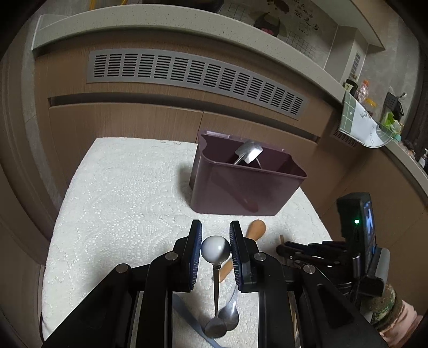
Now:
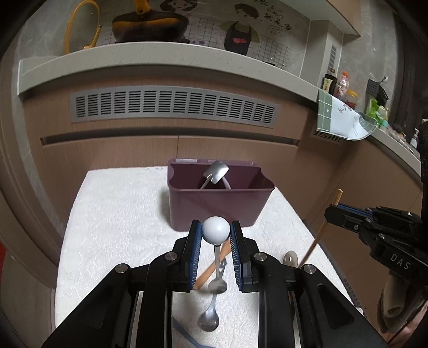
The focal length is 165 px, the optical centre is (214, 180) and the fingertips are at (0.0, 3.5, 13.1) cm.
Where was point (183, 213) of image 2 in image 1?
[208, 191]
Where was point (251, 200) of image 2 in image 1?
[284, 186]
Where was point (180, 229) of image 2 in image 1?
[200, 211]
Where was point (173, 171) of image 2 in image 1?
[205, 142]
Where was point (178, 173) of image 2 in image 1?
[208, 146]
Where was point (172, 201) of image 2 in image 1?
[201, 174]
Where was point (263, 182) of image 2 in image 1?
[292, 170]
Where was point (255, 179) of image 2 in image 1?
[284, 166]
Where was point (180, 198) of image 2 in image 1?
[210, 172]
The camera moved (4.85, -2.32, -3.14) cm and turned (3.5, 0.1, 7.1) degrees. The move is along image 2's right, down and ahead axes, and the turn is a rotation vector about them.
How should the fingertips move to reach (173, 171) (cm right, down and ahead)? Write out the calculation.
Same point in image 1: (205, 142)
Lens distortion: small
Corrected for the turn = (205, 142) rotated by (-3.5, -0.1, -7.1) degrees = (201, 154)
Disparity in x = 201 - 173 = 28 px
Pixels from centre = 201 - 214 = -13 px
Depth = (focal length * move right - pixels from centre * move ahead) / disparity = (165 * 4.85 - (-13) * (-3.14)) / 28 = (800.25 - 40.82) / 28 = 759.43 / 28 = 27.1 cm
Right of the camera ~ -6.9 cm
Down from the camera ~ -1.6 cm
From the fingertips = (right, down, depth) - fingertips = (-6.9, -1.6, 27.1) - (0.0, 3.5, 13.1) = (-6.9, -5.1, 14.0) cm
If I closed now, would that point be between the fingertips? no
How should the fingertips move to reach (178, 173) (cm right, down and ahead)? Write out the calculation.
Same point in image 1: (208, 146)
Lens distortion: small
Corrected for the turn = (208, 146) rotated by (-3.5, -0.1, -7.1) degrees = (204, 157)
Disparity in x = 204 - 178 = 26 px
Pixels from centre = 204 - 214 = -10 px
Depth = (focal length * move right - pixels from centre * move ahead) / disparity = (165 * 4.85 - (-10) * (-3.14)) / 26 = (800.25 - 31.4) / 26 = 768.85 / 26 = 29.6 cm
Right of the camera ~ -6.7 cm
Down from the camera ~ -1.3 cm
From the fingertips = (right, down, depth) - fingertips = (-6.7, -1.3, 29.6) - (0.0, 3.5, 13.1) = (-6.7, -4.8, 16.5) cm
If I closed now, would that point be between the fingertips? no
